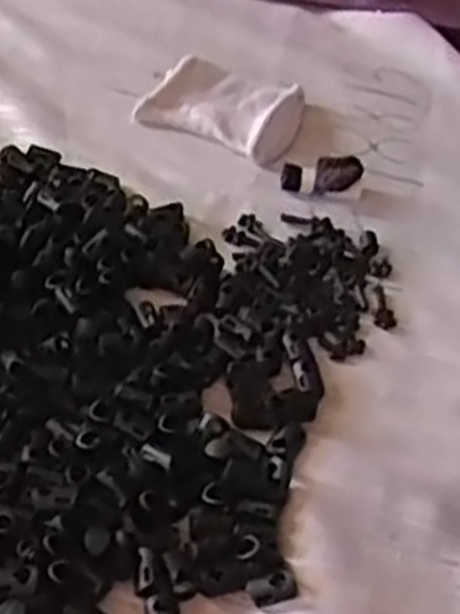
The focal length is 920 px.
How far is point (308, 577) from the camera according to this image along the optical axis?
0.381 metres

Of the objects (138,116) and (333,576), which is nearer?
(333,576)

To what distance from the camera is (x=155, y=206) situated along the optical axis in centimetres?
52.5

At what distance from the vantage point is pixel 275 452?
0.416m

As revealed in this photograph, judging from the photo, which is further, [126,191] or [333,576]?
[126,191]

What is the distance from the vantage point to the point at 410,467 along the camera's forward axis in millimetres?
418

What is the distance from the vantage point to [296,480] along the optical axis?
411 millimetres

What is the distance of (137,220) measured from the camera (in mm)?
504

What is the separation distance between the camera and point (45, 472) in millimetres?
393

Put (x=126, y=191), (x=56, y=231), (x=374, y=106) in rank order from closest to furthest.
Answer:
(x=56, y=231) < (x=126, y=191) < (x=374, y=106)

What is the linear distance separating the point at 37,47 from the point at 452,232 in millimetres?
297

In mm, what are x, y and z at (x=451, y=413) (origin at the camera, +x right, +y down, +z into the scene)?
(104, 51, 447)

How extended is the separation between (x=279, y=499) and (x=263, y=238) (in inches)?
6.68

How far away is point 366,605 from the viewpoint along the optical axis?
1.241ft

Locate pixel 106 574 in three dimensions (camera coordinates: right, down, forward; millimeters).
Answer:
(-50, 109, 365)

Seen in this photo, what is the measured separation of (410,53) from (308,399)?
284 millimetres

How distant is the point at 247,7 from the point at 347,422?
0.347 meters

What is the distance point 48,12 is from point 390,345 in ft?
1.139

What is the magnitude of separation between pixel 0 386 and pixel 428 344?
0.706 feet

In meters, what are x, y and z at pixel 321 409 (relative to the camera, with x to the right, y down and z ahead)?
(0.043, 0.048, 0.440)

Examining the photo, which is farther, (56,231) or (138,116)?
(138,116)

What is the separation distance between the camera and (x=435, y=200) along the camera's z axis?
0.543 m

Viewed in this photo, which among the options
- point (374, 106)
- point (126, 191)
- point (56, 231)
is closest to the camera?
point (56, 231)
